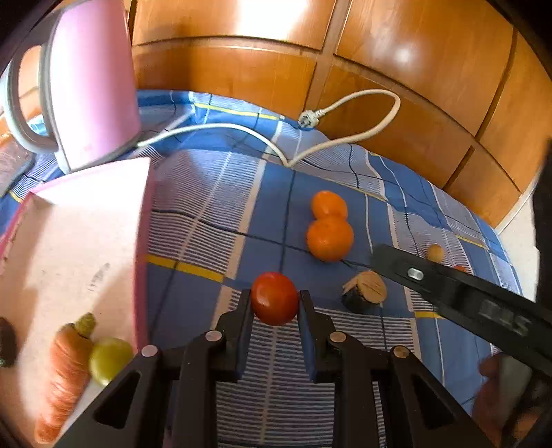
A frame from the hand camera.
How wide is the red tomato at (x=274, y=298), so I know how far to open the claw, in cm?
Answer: about 2.5 cm
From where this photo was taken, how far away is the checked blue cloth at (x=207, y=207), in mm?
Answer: about 188 mm
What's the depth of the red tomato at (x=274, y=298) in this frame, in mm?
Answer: about 106 mm
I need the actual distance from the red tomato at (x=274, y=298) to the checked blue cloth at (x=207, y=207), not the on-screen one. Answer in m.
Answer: about 0.119 m
